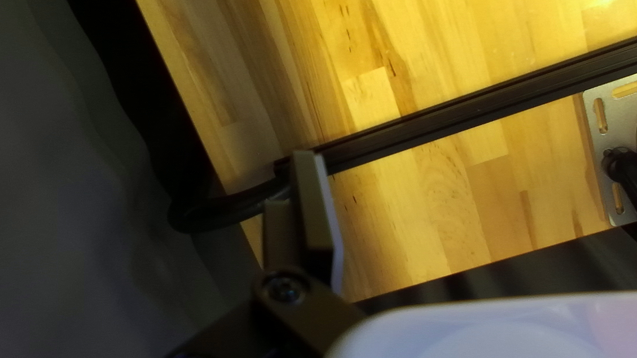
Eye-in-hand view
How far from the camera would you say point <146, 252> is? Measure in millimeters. About 540mm.
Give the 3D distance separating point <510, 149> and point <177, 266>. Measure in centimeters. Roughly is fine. About 32cm.
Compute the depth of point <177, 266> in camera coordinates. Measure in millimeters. About 578mm.
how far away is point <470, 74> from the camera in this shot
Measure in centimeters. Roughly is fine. About 47cm.
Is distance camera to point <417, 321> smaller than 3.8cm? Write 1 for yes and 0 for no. 0
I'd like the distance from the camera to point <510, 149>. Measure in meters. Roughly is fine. About 0.50m.
